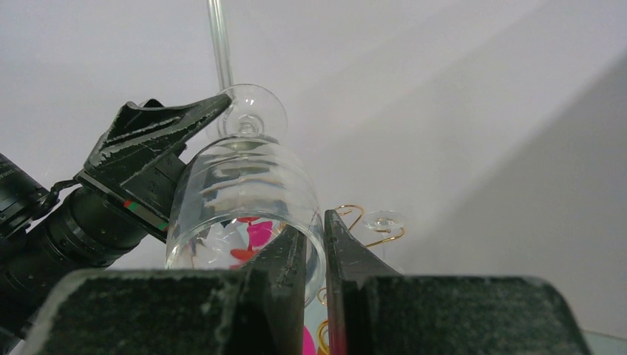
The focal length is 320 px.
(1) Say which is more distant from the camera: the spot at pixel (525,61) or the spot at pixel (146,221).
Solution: the spot at pixel (525,61)
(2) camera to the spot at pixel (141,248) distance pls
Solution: around 762 millimetres
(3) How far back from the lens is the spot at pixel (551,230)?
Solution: around 687 millimetres
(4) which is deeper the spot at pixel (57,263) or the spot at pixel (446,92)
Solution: the spot at pixel (446,92)
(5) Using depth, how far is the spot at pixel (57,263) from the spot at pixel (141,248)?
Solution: around 601 millimetres
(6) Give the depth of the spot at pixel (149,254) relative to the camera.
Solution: around 779 millimetres
